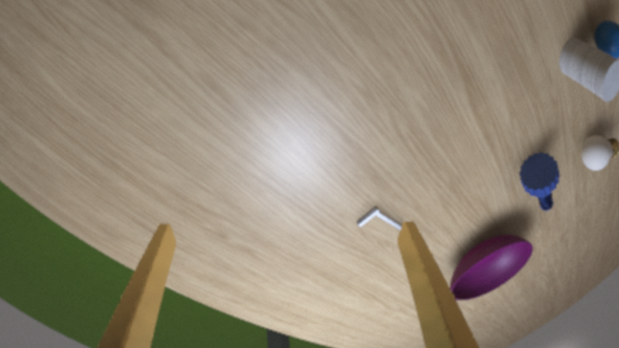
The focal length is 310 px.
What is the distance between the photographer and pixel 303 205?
289 mm

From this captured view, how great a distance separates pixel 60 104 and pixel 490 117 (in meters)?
0.38

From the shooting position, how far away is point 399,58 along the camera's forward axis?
0.684 feet

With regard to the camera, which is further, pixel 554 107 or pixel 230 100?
pixel 554 107

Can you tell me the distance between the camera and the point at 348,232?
1.057ft

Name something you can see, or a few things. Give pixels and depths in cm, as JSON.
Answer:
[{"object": "bulb", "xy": [599, 151], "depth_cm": 25.7}, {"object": "ball", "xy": [608, 41], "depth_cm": 17.7}, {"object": "bowl", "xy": [490, 267], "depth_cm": 41.3}, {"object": "cylinder", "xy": [591, 68], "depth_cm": 17.9}, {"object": "bolt", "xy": [540, 178], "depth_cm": 26.6}, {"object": "hex key", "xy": [379, 215], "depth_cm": 30.1}]

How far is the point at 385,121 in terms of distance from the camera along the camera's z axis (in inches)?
9.49

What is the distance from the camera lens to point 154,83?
19.8cm

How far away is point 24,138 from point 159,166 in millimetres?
154

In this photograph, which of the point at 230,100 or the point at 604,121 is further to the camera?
the point at 604,121

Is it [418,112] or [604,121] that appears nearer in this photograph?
[418,112]

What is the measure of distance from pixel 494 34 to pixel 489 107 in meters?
0.07

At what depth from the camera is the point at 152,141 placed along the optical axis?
228mm

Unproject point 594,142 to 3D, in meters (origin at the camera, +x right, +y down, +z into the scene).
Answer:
(0.356, -0.029, 0.265)

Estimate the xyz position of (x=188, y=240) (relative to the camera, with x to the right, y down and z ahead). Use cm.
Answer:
(-13.0, 7.4, 30.8)

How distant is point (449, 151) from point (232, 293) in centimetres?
31.7

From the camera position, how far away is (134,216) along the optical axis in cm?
28.0

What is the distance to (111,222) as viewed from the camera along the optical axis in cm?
28.3
